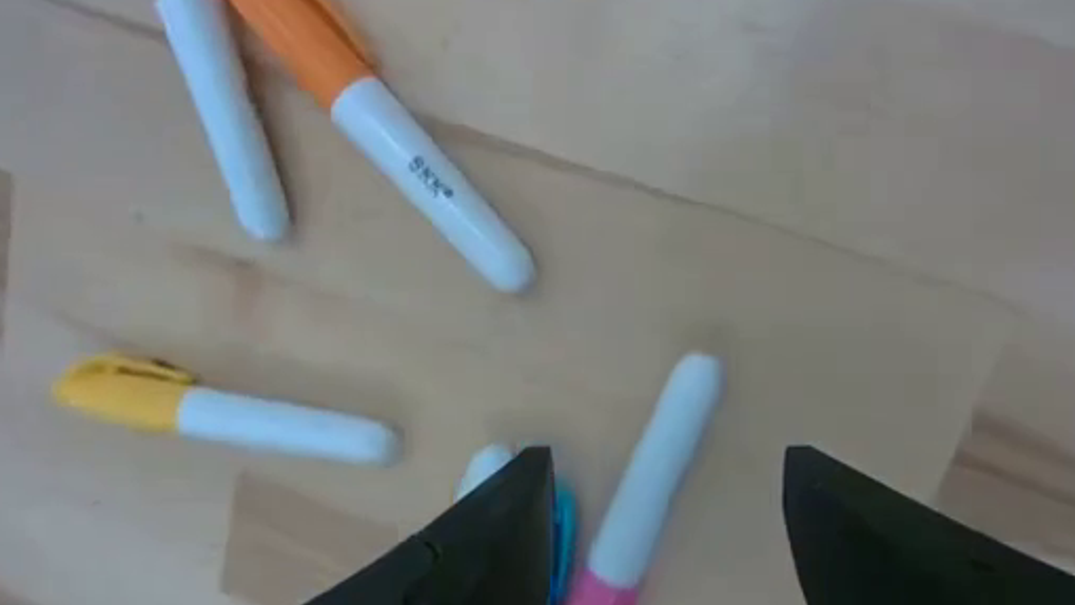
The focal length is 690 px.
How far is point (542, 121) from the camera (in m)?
0.137
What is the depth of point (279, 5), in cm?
13.5
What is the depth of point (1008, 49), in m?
0.117
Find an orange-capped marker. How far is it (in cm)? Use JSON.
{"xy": [376, 123], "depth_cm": 13.4}
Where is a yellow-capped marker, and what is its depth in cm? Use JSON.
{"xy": [222, 410], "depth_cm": 15.8}
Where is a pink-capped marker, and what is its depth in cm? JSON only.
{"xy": [633, 521], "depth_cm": 14.1}
